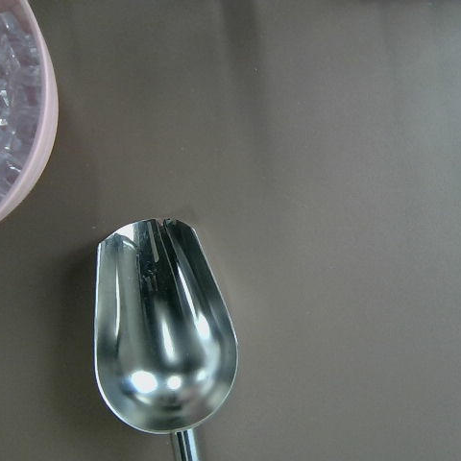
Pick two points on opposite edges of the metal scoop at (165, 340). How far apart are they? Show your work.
Actual size: about 14.7 cm
Opposite edges: (165, 219), (165, 432)
Size in the image = 432 - 219 = 213 px
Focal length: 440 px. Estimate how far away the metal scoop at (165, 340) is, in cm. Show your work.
Depth = focal length * actual size / size in the image = 440 * 14.7 / 213 = 30.4 cm
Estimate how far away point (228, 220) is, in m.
0.34
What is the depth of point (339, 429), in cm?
35.9
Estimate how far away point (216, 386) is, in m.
0.31
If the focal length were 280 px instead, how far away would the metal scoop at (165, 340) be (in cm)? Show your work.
Depth = focal length * actual size / size in the image = 280 * 14.7 / 213 = 19.3 cm
